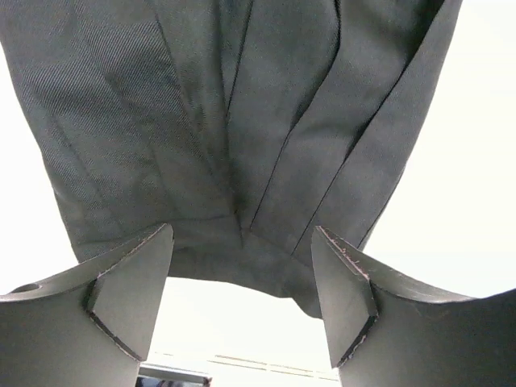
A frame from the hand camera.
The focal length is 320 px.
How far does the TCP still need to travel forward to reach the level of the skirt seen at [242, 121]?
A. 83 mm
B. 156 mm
A.
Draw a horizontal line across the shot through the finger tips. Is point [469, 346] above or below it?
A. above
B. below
B.
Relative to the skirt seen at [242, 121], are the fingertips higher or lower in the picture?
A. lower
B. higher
A.
